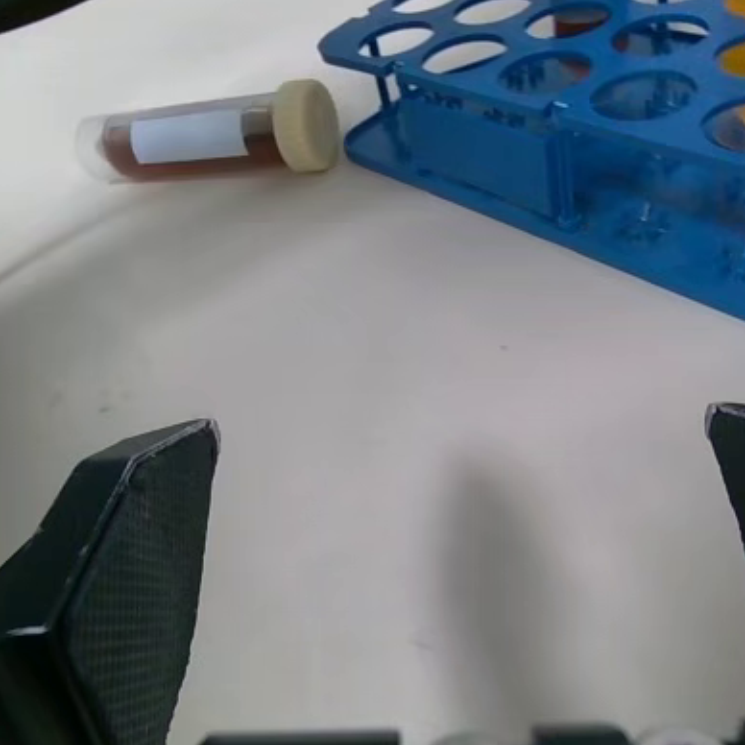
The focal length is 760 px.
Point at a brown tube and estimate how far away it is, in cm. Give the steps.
Position in the image: (204, 135)
Edge pixels: (206, 103), (210, 176)
Apparent span = sqrt((210 - 206)**2 + (176 - 103)**2) = 73 px
Physical span ~ 2.9 cm
Distance from the camera = focal length * physical span / apparent span = 760 * 2.9 / 73 = 30.2 cm
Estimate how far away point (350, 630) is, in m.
0.163
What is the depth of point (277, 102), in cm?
27.5
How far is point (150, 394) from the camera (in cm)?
23.4
